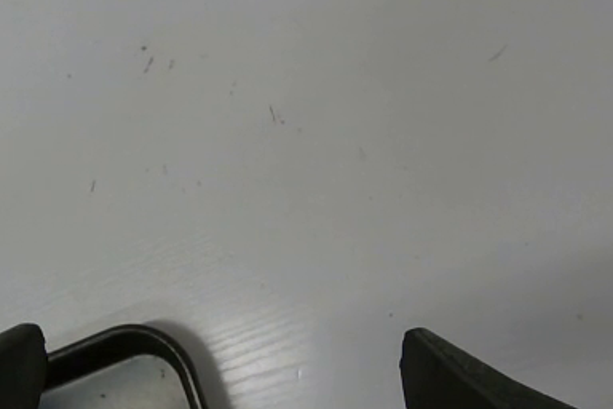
Question: how much distance between gripper fingers and the tray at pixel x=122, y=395
Answer in centimetres. Use a full sentence.
Answer: Right now, the tray is 22.3 centimetres from the gripper tips.

